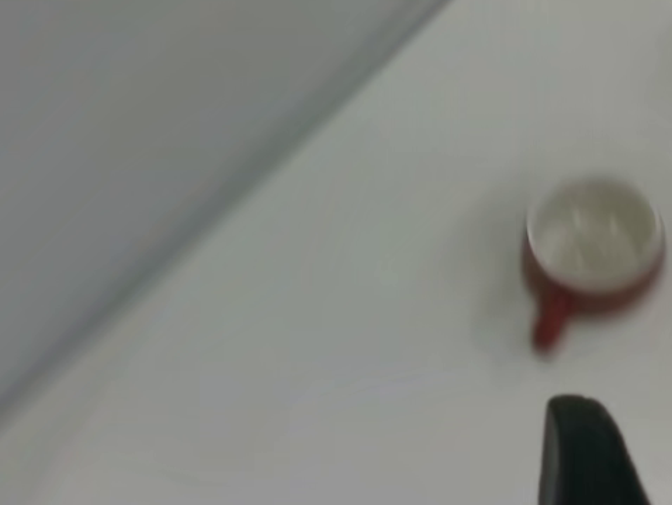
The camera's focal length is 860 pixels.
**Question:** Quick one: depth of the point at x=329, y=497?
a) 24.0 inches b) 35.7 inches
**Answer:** a) 24.0 inches

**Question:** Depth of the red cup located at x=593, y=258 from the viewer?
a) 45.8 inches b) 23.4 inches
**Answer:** b) 23.4 inches

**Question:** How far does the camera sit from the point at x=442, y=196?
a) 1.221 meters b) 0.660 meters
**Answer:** b) 0.660 meters

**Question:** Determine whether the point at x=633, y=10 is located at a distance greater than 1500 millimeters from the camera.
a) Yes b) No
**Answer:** b) No

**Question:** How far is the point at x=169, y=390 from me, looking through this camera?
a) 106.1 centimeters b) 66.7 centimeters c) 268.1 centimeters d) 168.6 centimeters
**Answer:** b) 66.7 centimeters

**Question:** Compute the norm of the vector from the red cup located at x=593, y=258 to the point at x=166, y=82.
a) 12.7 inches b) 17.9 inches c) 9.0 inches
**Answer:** a) 12.7 inches

